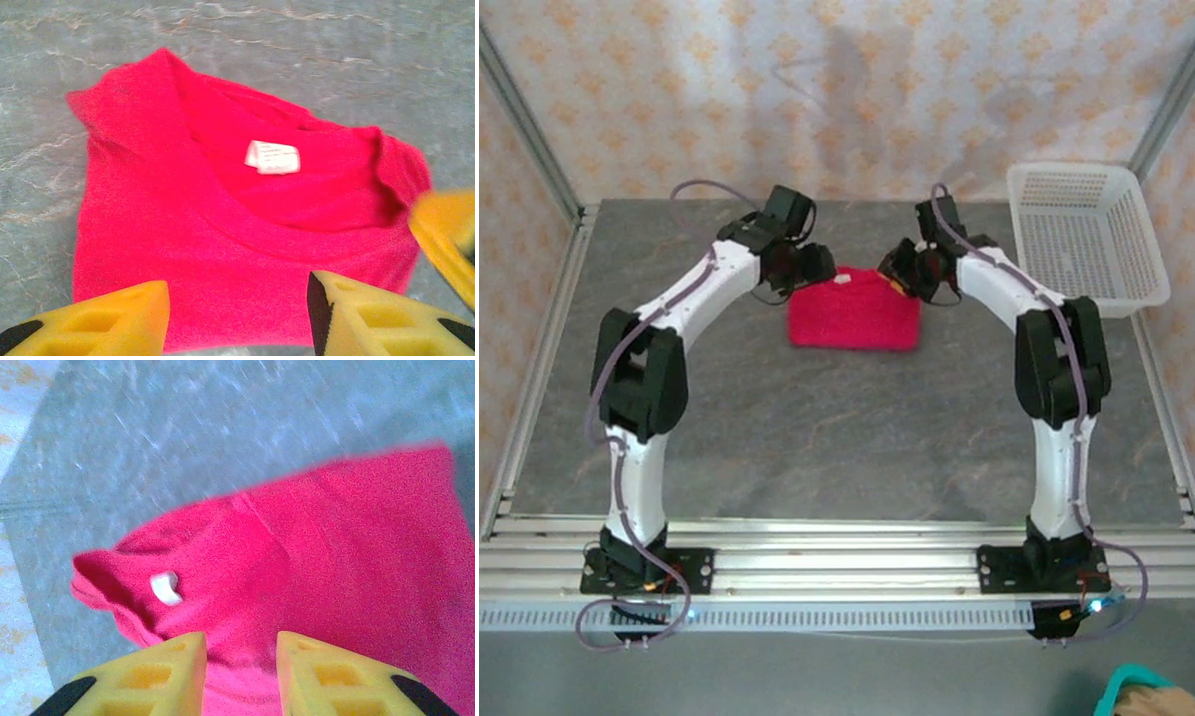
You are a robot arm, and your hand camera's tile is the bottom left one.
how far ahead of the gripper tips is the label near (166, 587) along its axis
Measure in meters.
The gripper's remaining advance to be level with the label near (166, 587) is 0.071 m.

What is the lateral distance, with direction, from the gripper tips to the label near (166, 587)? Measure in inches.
The lateral move that lines the hand up with the label near (166, 587) is 1.7 in to the left.

